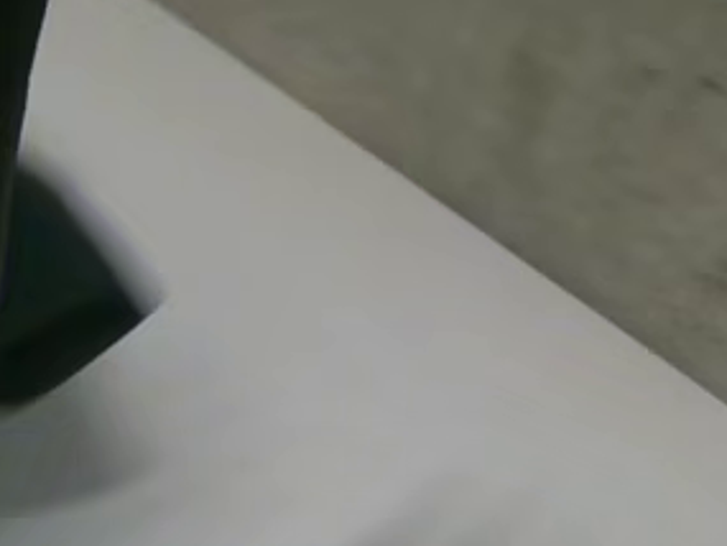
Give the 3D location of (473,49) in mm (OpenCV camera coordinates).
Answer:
(76, -153, 693)

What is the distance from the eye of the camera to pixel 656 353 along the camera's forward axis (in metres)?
0.663

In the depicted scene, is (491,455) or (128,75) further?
(128,75)

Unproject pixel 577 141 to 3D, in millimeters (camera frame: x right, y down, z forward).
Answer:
(144, -88, 666)

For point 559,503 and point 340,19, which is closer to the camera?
point 559,503

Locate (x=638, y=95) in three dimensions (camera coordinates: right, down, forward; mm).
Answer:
(178, -115, 639)

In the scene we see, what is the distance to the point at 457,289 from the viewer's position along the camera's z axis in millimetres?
620

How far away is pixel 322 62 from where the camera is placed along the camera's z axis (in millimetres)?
759

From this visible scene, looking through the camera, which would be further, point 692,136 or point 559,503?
point 692,136

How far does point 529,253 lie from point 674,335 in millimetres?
115

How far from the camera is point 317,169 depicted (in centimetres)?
68.2

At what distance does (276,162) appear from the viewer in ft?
2.213

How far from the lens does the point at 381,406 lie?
1.603 feet

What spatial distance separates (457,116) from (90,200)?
0.272 meters

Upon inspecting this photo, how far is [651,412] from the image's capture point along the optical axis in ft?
1.909

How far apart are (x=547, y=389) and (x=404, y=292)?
101 mm

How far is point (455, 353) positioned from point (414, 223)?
138 millimetres

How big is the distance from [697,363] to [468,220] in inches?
7.44

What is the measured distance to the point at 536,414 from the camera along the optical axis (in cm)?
53.4

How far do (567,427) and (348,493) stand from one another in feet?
0.516

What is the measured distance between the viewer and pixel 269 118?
2.370 feet
